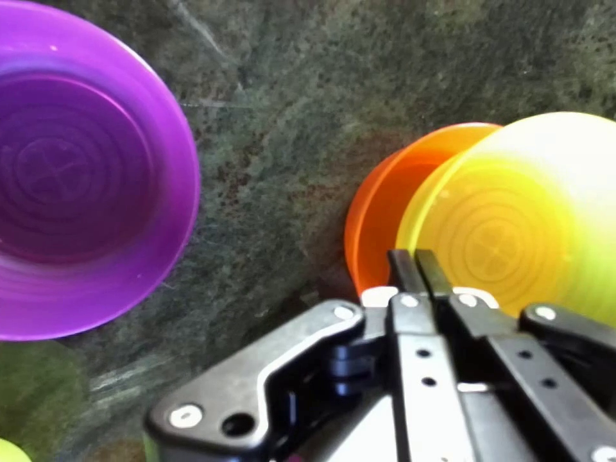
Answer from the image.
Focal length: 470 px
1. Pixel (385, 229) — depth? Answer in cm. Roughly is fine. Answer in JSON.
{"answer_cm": 22}
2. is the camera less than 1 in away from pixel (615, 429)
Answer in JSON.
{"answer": false}
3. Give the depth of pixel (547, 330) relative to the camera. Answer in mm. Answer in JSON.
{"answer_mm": 112}
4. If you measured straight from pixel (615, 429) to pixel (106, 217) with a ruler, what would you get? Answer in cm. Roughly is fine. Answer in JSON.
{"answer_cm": 21}
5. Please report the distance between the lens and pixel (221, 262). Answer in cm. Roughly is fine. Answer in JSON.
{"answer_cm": 24}
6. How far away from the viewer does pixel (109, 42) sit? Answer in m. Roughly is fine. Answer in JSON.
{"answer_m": 0.17}
